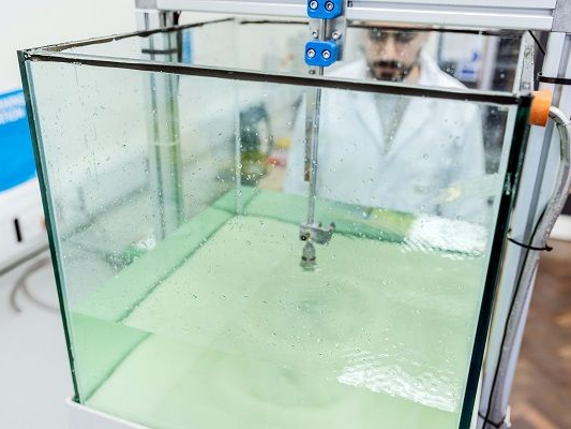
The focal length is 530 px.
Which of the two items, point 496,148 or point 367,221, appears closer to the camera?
point 496,148

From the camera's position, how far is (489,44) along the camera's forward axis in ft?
5.11

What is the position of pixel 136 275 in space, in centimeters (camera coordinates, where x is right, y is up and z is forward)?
(-24, -10, 87)

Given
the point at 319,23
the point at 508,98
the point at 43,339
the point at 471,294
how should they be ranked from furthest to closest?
the point at 43,339, the point at 319,23, the point at 471,294, the point at 508,98

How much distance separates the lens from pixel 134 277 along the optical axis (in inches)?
34.3

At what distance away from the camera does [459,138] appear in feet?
2.83

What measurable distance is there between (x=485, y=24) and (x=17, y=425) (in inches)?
41.6

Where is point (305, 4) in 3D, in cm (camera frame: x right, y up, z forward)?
(3, 32, 82)

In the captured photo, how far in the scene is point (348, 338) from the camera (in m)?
0.74

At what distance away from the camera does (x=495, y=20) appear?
74 cm

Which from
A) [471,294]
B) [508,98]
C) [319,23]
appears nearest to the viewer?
[508,98]

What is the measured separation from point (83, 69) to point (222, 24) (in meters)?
0.59

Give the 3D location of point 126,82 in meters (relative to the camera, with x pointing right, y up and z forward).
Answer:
(-0.22, 0.18, 0.73)

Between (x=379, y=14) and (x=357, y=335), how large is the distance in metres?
0.48

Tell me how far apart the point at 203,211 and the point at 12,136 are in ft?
2.28

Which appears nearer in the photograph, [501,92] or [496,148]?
[501,92]

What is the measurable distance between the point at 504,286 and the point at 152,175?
594mm

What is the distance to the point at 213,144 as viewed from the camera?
0.83 metres

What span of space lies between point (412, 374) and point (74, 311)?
1.72 ft

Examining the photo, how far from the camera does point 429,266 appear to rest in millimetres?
888

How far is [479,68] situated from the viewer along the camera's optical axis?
4.98 ft

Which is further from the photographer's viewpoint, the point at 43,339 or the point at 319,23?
the point at 43,339

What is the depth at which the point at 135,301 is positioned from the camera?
2.85 feet
